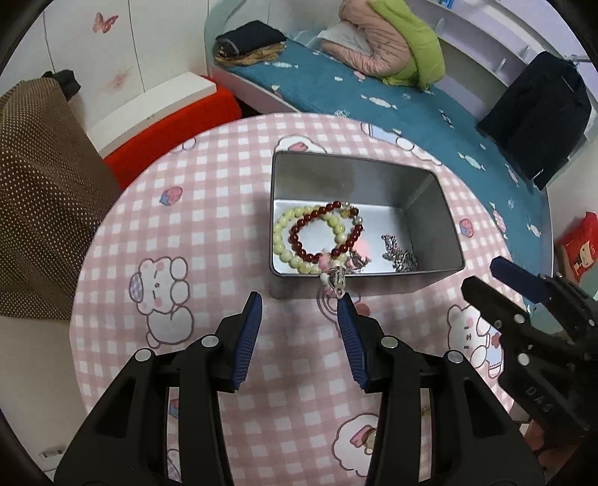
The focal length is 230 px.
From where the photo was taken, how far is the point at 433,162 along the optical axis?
28.5 cm

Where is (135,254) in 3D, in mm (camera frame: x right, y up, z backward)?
(-156, -13, -177)

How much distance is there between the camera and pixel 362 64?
2.995 ft

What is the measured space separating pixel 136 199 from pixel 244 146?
0.450ft

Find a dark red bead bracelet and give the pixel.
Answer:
(325, 239)

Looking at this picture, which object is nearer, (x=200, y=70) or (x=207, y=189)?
(x=207, y=189)

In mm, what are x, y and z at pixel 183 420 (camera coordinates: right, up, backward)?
(-31, -48, -41)

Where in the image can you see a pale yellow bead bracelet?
[280,239]

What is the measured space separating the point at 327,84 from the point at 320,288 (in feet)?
3.28

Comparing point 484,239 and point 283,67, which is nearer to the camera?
point 484,239

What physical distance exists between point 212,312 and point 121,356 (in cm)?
10.3

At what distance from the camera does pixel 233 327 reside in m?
0.09

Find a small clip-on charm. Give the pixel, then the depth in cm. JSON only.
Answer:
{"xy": [335, 280], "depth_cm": 12.0}

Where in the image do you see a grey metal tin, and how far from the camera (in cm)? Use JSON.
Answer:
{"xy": [430, 180], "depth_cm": 18.1}

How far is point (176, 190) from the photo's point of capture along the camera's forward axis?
211mm

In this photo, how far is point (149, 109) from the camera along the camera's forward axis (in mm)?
710

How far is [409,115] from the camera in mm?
841

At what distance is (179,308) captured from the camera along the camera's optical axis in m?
0.17

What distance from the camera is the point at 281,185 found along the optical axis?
19.6 cm

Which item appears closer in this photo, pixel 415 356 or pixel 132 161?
pixel 415 356

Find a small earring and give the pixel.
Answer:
(368, 439)

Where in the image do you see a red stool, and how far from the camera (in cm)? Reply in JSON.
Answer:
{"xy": [168, 131], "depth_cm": 77.5}

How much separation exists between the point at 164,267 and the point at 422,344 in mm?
247
